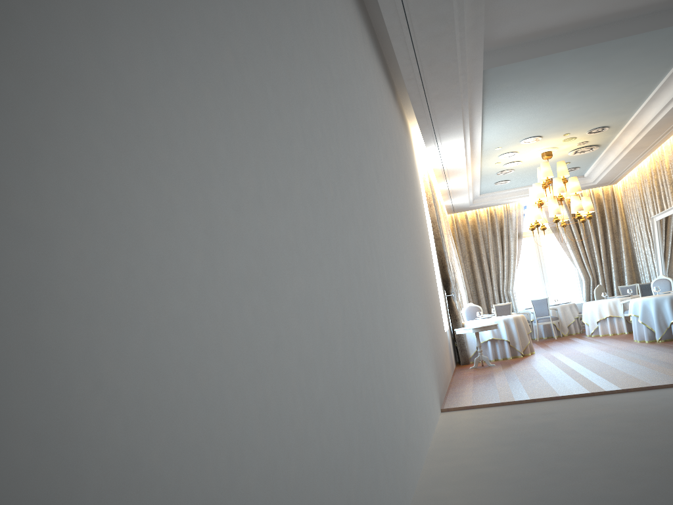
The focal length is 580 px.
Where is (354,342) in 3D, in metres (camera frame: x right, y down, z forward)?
(0.09, 0.46, 2.95)

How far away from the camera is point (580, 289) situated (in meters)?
17.4

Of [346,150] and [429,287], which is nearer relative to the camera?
[346,150]

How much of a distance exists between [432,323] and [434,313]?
2.12 feet

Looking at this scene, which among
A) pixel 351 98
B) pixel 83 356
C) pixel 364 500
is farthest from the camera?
pixel 351 98

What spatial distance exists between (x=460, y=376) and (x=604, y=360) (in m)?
2.31

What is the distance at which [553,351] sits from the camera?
11.9m

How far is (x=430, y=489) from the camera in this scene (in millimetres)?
4015

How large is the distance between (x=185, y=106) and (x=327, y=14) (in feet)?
8.78

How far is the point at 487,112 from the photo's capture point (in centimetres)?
983

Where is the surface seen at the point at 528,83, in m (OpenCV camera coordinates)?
(2.87, -2.54, 8.74)

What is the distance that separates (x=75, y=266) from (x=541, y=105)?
32.9 ft

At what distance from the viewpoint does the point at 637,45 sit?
26.0 feet

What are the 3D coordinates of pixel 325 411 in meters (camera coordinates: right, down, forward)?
(-0.04, 0.61, 2.24)

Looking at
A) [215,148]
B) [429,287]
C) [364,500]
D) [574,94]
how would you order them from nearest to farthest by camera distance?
[215,148], [364,500], [429,287], [574,94]

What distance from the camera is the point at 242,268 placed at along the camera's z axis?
5.48ft

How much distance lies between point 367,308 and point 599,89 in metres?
7.86

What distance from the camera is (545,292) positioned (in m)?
17.8

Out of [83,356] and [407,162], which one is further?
[407,162]

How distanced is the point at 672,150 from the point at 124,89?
1392cm

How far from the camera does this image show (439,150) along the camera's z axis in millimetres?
10965

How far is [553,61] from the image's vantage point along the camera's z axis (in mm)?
8065

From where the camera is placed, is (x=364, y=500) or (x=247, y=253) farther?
(x=364, y=500)
